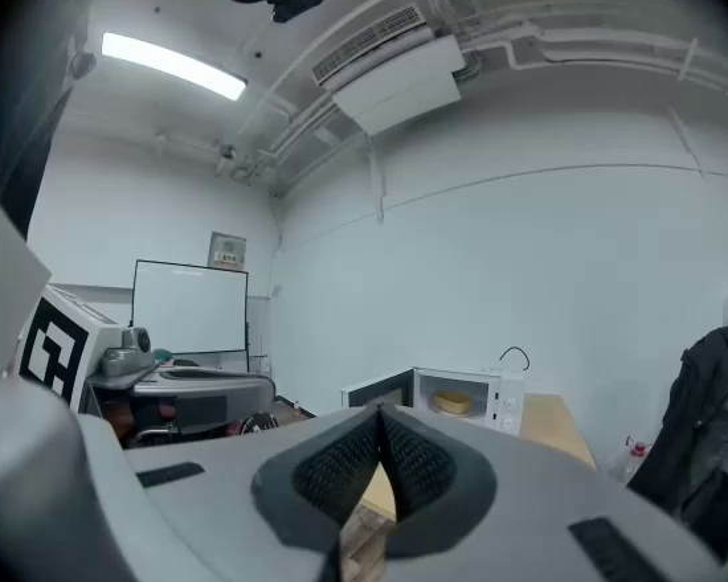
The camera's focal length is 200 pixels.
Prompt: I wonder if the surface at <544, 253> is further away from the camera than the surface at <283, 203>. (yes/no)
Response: No.

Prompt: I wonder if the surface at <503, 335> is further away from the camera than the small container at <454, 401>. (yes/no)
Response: Yes.

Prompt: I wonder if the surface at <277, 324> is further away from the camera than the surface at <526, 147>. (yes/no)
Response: Yes.

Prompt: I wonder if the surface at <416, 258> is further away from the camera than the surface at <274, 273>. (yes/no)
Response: No.

